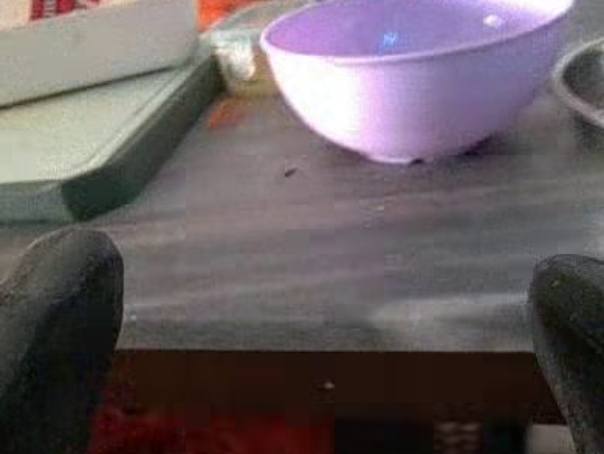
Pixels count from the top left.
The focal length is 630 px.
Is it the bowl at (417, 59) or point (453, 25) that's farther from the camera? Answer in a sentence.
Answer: From the camera's viewpoint, the farther of the bowl at (417, 59) and point (453, 25) is point (453, 25).
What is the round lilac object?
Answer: It is a lilac bowl.
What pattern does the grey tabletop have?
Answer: Blurry light and dark streaks
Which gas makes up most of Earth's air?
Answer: Nitrogen
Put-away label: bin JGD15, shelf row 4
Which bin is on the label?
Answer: JGD15
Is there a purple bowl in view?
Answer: Yes, there is.
